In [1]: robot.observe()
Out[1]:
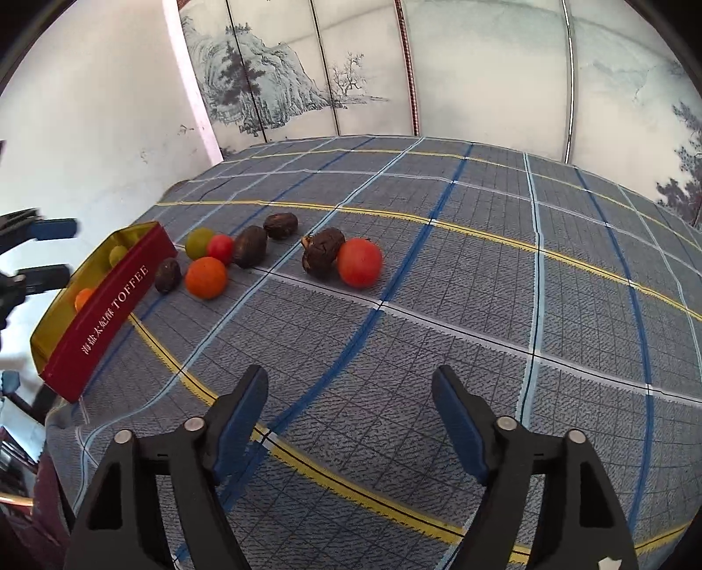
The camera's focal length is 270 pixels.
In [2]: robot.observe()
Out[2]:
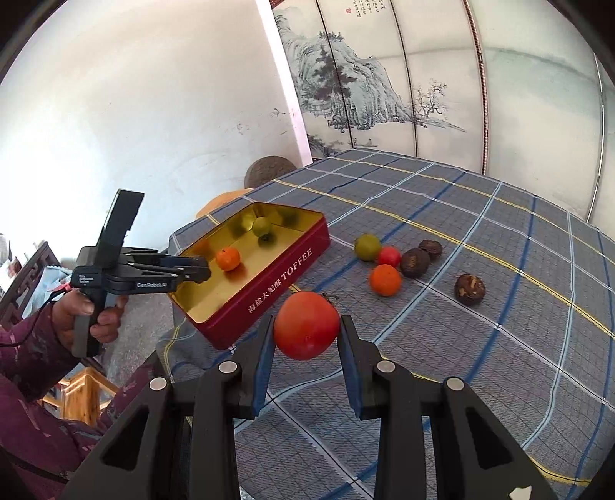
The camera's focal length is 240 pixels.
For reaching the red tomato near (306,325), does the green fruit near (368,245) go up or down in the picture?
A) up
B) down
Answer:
B
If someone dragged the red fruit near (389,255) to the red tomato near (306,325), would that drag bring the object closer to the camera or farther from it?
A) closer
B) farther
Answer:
A
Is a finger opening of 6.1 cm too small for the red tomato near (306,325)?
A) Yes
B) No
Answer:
B
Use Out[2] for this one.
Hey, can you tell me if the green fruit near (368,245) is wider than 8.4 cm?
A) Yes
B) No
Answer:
B
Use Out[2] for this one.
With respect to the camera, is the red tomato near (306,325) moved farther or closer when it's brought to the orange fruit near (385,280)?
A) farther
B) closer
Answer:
A
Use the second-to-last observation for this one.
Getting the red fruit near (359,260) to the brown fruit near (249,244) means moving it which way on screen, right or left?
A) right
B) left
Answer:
B
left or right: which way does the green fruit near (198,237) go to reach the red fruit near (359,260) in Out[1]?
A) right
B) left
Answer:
A
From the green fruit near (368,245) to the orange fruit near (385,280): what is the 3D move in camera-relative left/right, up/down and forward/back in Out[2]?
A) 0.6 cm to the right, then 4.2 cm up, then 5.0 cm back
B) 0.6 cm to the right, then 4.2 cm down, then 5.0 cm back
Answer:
B
